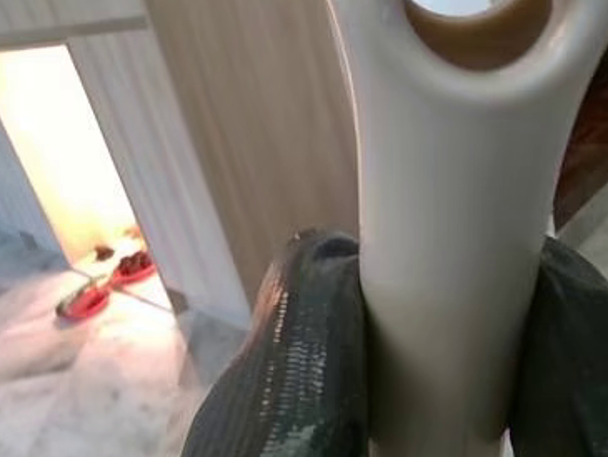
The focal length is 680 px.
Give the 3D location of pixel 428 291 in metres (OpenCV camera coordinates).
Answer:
(0.013, 0.007, 0.071)

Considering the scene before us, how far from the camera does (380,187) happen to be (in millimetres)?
69

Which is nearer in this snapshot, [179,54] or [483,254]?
[483,254]

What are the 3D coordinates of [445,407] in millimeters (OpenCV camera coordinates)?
(17, 22, 80)

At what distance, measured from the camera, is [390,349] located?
0.08m

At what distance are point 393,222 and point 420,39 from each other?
1.8 centimetres

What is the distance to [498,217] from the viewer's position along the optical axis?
66 mm

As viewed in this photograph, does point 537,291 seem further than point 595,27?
Yes

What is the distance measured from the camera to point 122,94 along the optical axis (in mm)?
1430

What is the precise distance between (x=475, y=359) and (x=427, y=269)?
0.01 m

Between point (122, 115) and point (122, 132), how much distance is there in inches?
1.98

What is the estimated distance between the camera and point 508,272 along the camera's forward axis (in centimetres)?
7.0

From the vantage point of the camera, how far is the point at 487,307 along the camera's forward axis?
7.2 cm

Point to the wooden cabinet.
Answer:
[97,40]

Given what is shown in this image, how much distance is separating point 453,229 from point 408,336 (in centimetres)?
1.5

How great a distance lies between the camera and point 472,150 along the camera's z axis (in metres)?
0.06

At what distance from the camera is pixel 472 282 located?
0.228ft

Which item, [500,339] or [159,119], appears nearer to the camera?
[500,339]
